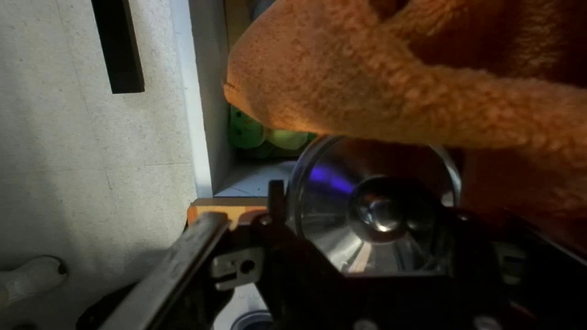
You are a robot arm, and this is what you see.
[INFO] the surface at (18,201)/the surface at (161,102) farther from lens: The surface at (18,201)
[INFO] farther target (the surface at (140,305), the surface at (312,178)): The surface at (312,178)
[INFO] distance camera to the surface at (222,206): 20.7 cm
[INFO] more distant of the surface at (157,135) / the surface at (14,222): The surface at (14,222)
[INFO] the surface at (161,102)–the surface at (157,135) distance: 7.8 cm
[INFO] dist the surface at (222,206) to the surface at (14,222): 99.9 cm
